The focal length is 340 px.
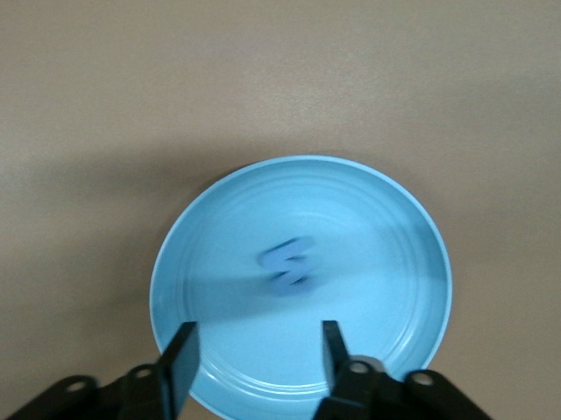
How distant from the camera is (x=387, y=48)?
21.3 cm

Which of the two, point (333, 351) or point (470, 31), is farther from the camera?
point (470, 31)

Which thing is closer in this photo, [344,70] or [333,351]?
[333,351]

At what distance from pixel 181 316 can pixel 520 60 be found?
281 mm

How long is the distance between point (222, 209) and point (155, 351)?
0.396 ft

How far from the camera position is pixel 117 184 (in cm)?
22.0

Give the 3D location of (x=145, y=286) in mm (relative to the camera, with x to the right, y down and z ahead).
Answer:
(-96, 53, 236)

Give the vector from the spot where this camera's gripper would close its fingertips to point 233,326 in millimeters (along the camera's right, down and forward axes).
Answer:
(-24, 23, 77)

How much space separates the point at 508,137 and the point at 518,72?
0.04 metres

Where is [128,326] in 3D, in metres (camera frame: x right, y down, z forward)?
(-0.110, 0.083, 0.241)

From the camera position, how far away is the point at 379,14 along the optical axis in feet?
0.69

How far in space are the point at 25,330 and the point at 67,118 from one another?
0.499 feet

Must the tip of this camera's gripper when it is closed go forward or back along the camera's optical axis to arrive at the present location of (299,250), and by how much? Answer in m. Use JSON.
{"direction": "forward", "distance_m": 0.062}

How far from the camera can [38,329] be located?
0.779ft

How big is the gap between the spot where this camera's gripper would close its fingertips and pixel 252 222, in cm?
8.2

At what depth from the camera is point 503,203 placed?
240mm

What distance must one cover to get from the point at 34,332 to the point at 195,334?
16.6 centimetres

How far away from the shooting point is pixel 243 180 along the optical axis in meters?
0.21

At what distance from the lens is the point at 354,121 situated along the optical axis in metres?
0.22

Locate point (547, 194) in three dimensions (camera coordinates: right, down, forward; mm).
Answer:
(189, -12, 240)

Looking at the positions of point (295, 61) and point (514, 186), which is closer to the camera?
point (295, 61)

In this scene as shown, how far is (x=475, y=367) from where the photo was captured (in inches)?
10.50

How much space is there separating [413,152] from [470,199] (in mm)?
55

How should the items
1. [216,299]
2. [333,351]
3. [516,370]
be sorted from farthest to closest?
[516,370]
[216,299]
[333,351]

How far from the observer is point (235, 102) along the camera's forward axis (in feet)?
0.70

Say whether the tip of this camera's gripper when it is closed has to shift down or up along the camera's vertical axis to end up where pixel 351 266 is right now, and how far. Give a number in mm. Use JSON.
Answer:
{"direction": "up", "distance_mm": 21}

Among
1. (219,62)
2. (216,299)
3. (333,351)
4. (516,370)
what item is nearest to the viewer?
(333,351)
